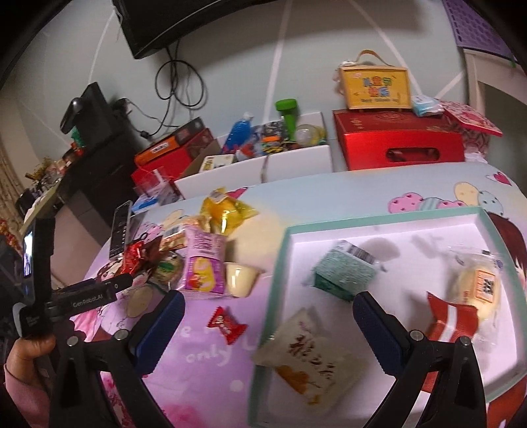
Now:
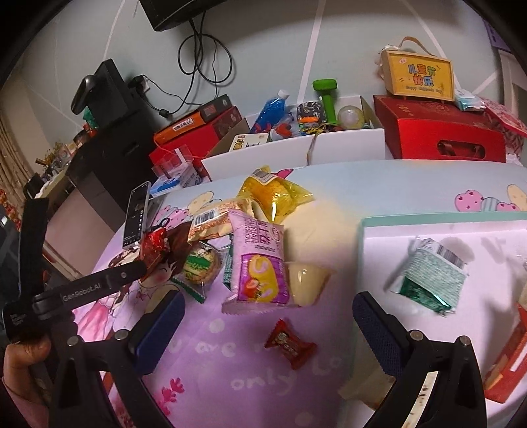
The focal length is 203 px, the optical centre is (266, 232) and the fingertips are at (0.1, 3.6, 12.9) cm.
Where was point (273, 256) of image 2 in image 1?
[212, 258]
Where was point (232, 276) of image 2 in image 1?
[182, 272]
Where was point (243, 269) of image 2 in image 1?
[190, 267]
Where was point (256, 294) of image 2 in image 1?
[198, 284]
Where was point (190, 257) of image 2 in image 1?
[160, 263]
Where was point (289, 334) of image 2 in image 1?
[225, 317]
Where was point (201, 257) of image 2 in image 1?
[168, 263]
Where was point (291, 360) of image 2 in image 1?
[227, 337]
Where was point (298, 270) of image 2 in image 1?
[234, 268]
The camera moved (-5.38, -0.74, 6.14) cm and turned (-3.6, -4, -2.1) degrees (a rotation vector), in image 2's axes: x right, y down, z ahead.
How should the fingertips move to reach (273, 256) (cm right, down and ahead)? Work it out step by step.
In image 1: (212, 258)
Lens distortion: small
Corrected for the turn = (212, 258) rotated by (3.6, 4, 2.1) degrees = (227, 243)
Parallax in x = 227 - 273 = -46 px
Pixels from centre = 227 - 266 = -39 px
Depth = (focal length × move right - pixels from centre × move ahead) / parallax = (203 × (-5.38) - (-39) × 6.14) / (-46) = (-1092.14 - (-239.46)) / (-46) = -852.68 / (-46) = 18.5 cm
Right of the camera = (x - centre x) × depth / focal length = (273 - 266) × 18.5 / 203 = 0.6 cm
Down from the camera = (y - centre y) × depth / focal length = (256 - 232) × 18.5 / 203 = 2.2 cm
From the fingertips = (right, down, depth) - fingertips = (0.6, 2.2, 18.5) - (0.1, 3.6, 12.9) = (0.5, -1.4, 5.6) cm
If I closed now, would that point be between the fingertips? no
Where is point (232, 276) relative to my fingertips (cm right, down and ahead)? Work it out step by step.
In image 1: (182, 272)
Lens distortion: too large to triangulate
Depth ≈ 16.5 cm
Right of the camera ≈ -2.9 cm
Down from the camera ≈ 3.7 cm
From the fingertips = (right, down, depth) - fingertips = (-2.9, 3.7, 16.5) - (0.1, 3.6, 12.9) = (-3.0, 0.1, 3.6) cm
If I closed now, would that point be between the fingertips? no
